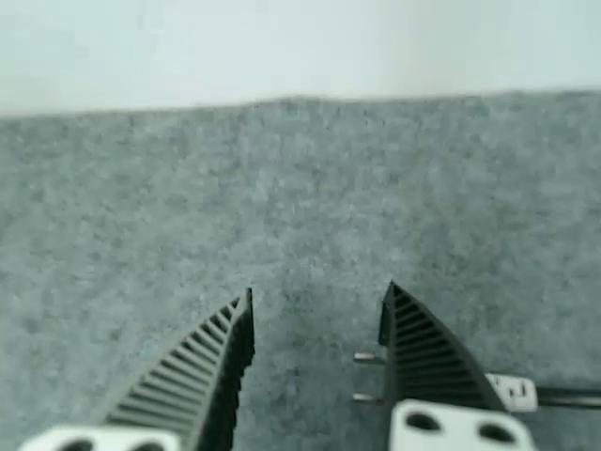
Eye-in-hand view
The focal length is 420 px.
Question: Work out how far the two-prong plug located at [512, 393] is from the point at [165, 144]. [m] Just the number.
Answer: 0.185

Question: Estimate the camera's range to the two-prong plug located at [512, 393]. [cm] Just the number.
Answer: 13.0

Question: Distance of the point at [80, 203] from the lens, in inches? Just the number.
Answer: 7.9

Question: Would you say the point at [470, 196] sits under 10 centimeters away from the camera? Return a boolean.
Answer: False

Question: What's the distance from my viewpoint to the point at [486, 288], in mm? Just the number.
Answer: 155

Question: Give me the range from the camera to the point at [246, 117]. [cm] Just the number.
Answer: 22.2

